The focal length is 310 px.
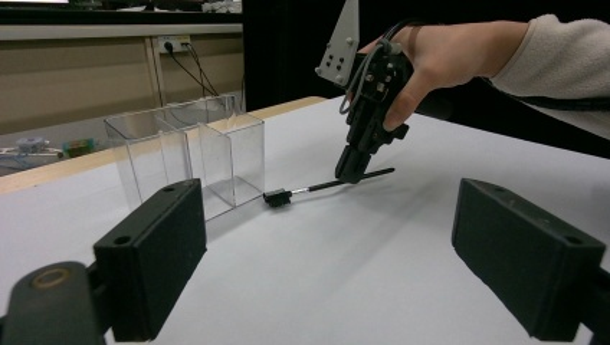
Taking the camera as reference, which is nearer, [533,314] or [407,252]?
[533,314]

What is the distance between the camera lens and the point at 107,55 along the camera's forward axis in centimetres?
141.7

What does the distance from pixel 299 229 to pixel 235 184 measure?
0.078 m

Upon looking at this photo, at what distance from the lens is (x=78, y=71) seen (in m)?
1.371

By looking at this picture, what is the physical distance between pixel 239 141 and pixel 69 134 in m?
2.242

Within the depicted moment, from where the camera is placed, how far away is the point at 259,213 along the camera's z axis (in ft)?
1.063

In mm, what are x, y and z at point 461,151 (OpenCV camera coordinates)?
(245, -33, 488)

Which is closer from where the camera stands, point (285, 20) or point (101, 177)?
point (101, 177)

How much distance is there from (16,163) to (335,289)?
218.4 centimetres

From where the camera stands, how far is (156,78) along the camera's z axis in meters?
1.592

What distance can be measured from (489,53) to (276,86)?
136.7 cm

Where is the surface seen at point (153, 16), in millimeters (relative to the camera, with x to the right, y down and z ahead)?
(-514, -531, 1051)

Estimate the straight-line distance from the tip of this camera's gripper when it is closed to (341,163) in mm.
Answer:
241

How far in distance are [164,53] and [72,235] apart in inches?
60.44

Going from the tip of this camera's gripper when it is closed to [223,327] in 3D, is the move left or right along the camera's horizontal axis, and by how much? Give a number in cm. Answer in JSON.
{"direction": "left", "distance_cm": 6.4}

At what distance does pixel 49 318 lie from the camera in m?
0.046

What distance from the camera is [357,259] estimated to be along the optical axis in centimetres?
27.3

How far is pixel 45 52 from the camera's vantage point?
1.268m

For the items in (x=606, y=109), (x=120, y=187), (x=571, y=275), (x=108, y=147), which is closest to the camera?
(x=571, y=275)

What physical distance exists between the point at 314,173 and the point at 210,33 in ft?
5.221

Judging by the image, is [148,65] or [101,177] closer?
[101,177]

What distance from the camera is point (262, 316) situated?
0.716ft

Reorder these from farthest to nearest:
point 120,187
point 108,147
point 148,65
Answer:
point 108,147
point 148,65
point 120,187

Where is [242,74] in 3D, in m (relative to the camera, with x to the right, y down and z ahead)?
(-0.390, -0.620, 1.955)

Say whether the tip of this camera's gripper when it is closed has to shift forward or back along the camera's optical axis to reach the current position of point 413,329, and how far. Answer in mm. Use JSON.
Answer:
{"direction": "forward", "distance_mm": 102}

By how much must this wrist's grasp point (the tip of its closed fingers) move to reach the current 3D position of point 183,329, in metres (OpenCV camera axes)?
(-0.090, 0.097, 0.093)

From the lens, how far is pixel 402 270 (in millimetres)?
265
